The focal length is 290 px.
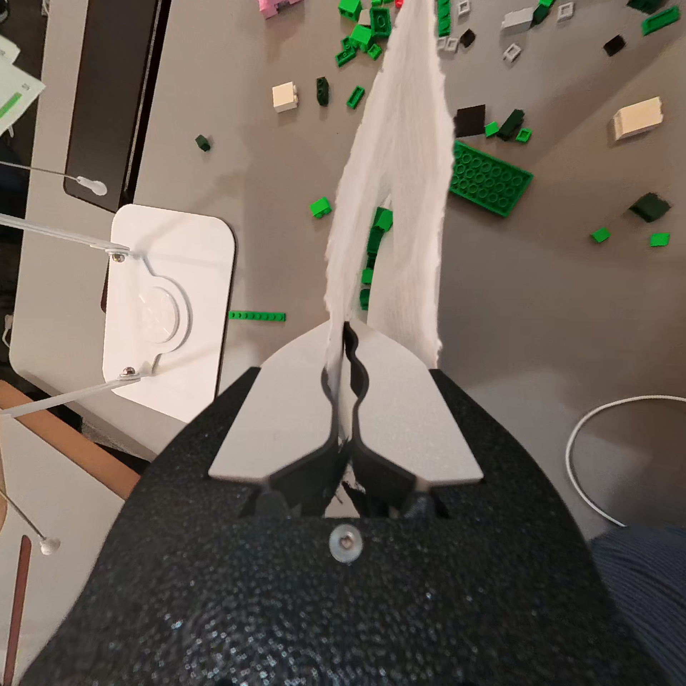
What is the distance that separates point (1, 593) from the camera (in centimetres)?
41.4

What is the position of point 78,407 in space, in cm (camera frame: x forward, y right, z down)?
(38.8, -35.7, 8.7)

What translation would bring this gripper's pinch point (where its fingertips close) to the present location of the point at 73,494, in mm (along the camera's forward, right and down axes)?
(192, -316, 186)

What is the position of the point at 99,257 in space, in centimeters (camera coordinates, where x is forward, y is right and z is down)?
(34.9, -29.5, -10.4)

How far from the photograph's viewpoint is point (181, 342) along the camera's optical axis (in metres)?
0.316

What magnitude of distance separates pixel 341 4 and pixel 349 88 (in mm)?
57

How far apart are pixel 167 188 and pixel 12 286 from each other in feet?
6.368

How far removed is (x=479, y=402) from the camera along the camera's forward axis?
0.238 metres

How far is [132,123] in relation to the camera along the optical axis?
312 mm

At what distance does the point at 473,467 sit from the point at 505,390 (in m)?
0.193

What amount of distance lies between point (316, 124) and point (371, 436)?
0.932ft

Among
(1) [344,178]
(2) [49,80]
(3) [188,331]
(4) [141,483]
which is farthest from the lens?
(2) [49,80]

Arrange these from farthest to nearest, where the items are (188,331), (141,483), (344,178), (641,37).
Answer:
(188,331)
(641,37)
(344,178)
(141,483)

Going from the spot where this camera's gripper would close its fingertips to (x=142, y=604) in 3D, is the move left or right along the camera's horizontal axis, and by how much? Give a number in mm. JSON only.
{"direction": "left", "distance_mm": 30}

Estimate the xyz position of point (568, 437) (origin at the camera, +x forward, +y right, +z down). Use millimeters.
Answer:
(221, 173, 73)

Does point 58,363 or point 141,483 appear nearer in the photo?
point 141,483

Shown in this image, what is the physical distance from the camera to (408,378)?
92mm

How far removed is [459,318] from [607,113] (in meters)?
0.164

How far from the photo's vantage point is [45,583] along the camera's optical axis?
1.236 ft

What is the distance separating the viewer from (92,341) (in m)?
0.368

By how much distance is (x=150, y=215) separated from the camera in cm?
31.5

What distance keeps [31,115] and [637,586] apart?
93.12 inches

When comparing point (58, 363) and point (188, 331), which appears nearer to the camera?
point (188, 331)

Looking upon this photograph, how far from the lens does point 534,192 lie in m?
0.211

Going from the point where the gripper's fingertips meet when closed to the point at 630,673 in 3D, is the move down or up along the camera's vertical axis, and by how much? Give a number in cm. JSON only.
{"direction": "down", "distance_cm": 5.5}

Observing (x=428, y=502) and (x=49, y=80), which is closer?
(x=428, y=502)

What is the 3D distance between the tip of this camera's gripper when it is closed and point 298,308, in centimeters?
14.3
